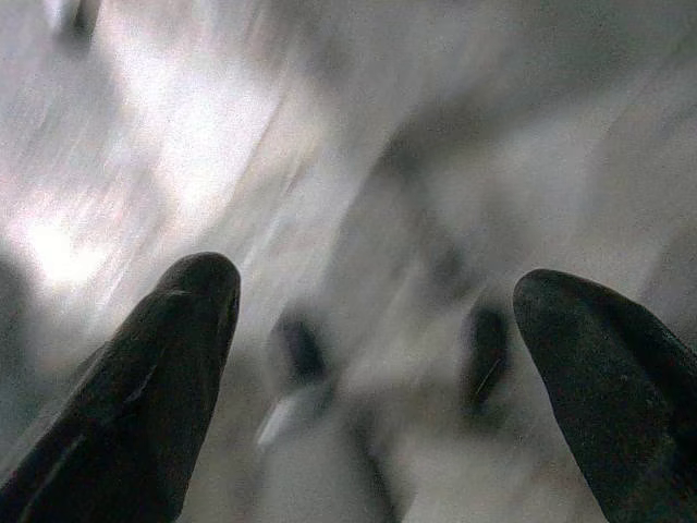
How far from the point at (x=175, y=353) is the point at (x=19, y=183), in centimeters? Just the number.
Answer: 69.3
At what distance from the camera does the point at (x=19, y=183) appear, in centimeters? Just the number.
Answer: 60.1
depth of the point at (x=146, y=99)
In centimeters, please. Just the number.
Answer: 61.1
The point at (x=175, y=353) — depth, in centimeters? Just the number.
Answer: 6.7
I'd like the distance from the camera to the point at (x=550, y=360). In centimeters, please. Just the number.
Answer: 8.9
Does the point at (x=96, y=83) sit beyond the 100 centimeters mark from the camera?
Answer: no
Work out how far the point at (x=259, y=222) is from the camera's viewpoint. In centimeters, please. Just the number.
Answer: 64.4
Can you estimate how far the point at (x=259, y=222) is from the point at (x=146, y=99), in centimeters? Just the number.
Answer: 22.8
